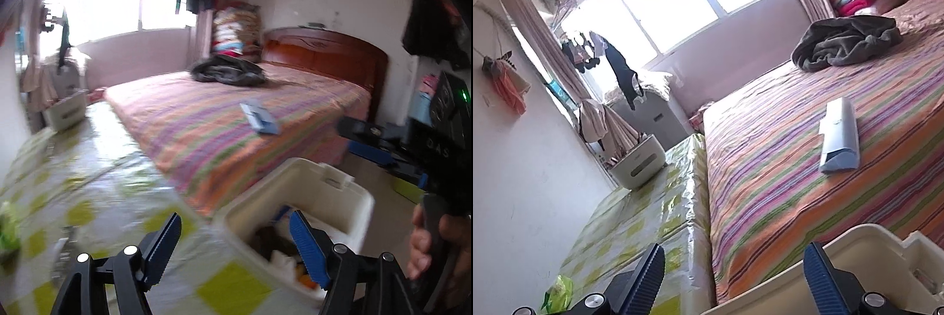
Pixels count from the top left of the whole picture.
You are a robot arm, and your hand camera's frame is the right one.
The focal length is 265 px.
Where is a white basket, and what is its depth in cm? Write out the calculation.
Pixel: (639, 162)
Edges: (619, 185), (661, 145)
Apparent span = √((661 - 619)² + (185 - 145)²) = 58 px
True span ≈ 20.1 cm
Distance from the camera = focal length · true span / apparent span = 265 · 20.1 / 58 = 91.8 cm
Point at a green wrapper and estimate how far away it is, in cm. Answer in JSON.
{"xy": [559, 291], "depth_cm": 44.3}
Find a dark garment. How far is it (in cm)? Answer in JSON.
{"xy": [848, 41], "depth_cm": 67.8}
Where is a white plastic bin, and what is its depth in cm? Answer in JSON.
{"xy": [938, 271], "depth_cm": 14.5}
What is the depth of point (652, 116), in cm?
208.2
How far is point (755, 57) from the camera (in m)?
2.540
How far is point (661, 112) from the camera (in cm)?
209.9
